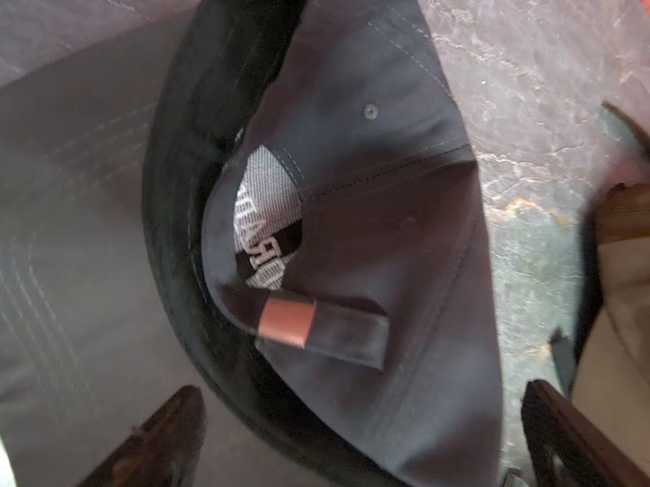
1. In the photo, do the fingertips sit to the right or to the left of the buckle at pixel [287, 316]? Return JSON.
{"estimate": "right"}
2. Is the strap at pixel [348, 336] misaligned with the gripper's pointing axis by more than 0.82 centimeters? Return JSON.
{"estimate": true}
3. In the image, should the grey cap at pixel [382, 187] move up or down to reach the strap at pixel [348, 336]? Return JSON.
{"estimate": "down"}
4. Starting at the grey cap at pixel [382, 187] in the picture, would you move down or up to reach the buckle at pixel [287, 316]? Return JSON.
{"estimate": "down"}
